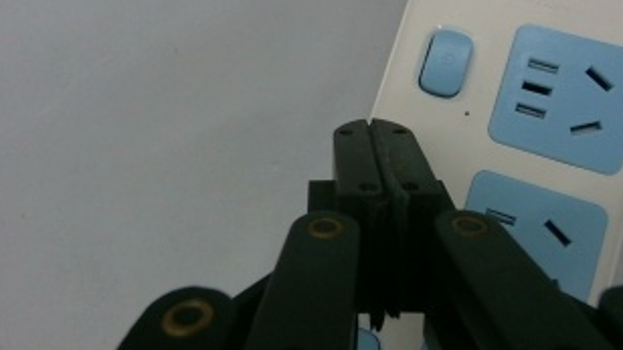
Question: If something struck the power strip on its right as seen in the photo, would the power strip move toward the edge or the middle of the frame?
Answer: the middle

Question: Counting pixel columns from the left edge, does the blue switch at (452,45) come before the middle column?
Answer: no

Question: If you read the photo like a line of Hebrew text, does the blue switch come after or before the middle?
Answer: before

